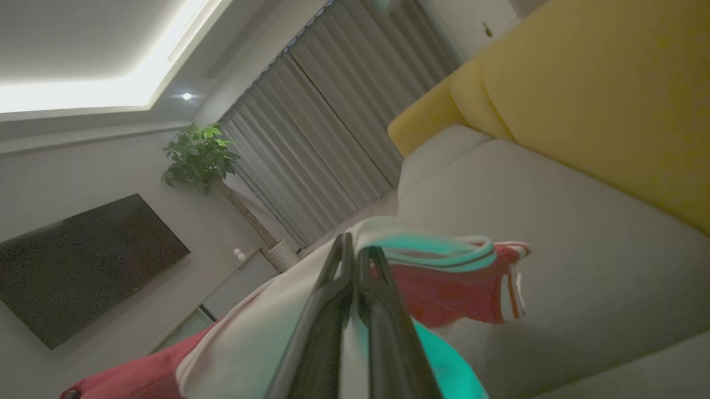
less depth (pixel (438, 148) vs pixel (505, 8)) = pixel (505, 8)
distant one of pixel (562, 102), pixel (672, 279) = pixel (562, 102)
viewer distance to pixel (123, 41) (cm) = 236
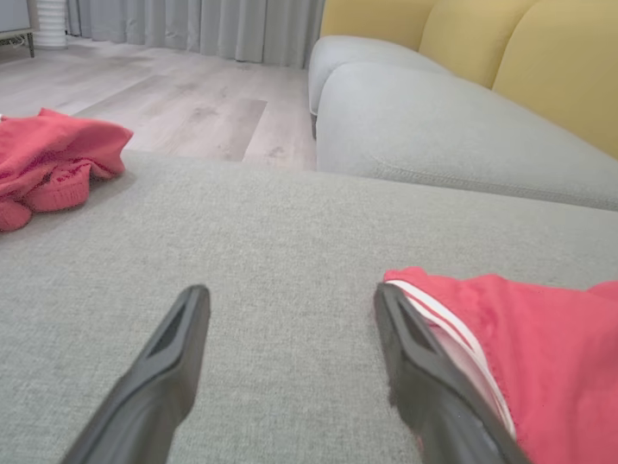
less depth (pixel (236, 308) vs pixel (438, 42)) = pixel (236, 308)
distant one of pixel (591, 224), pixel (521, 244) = pixel (591, 224)
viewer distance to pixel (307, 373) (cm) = 20
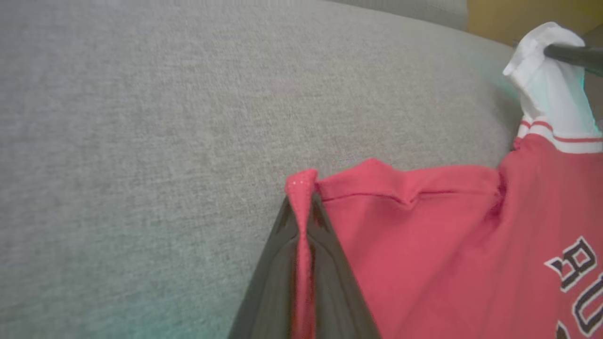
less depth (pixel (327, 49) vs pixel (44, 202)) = pixel (44, 202)
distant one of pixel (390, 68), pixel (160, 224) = pixel (390, 68)
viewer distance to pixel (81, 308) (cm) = 7
